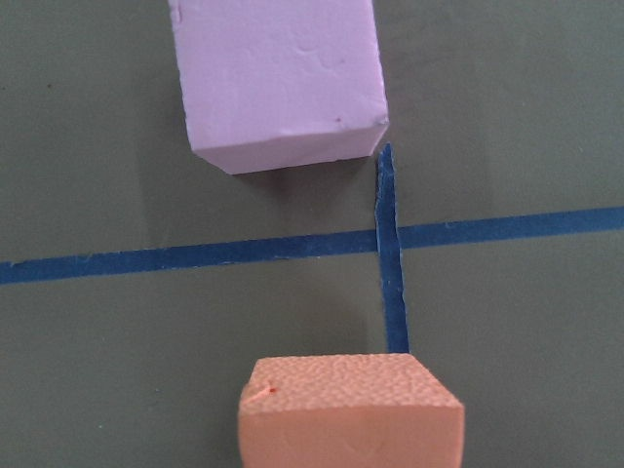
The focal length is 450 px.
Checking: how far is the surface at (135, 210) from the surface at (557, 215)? 0.182 metres
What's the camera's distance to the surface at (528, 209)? 0.194 metres
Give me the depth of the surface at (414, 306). 0.195 metres
